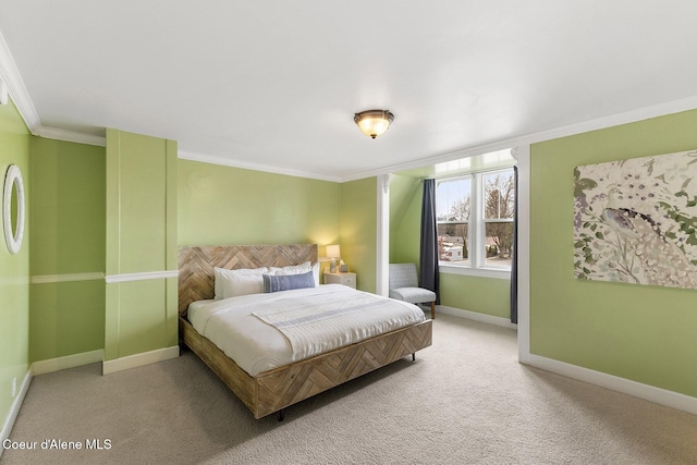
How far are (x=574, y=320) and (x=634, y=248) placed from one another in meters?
0.84

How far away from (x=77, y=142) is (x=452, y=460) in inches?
175

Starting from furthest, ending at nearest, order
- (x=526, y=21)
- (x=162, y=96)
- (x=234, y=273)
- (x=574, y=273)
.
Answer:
1. (x=234, y=273)
2. (x=574, y=273)
3. (x=162, y=96)
4. (x=526, y=21)

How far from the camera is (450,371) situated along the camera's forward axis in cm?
306

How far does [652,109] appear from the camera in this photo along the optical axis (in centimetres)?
247

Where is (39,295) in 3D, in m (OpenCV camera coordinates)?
(-3.06, 0.63, 2.96)

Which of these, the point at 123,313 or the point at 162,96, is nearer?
the point at 162,96

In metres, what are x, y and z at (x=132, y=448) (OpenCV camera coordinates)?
(-1.43, 1.42, 1.97)

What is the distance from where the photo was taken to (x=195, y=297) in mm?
3768

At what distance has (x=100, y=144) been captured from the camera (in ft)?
10.8

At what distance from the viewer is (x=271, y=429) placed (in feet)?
7.13

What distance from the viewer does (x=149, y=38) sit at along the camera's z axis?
1610mm

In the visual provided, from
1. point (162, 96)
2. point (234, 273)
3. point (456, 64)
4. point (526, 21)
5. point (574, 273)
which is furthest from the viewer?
point (234, 273)

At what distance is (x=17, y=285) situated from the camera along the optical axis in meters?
2.41

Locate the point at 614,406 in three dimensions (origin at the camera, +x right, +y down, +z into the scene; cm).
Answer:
(218, 143, 245)

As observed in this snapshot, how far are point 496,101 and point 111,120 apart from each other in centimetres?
342

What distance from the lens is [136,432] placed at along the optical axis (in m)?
2.12

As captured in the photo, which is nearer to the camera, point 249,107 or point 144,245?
point 249,107

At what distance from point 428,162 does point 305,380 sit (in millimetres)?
3161

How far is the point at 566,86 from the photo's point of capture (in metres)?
2.12

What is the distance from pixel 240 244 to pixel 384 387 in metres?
2.76

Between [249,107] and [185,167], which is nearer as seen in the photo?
[249,107]

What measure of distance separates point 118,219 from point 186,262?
0.93m
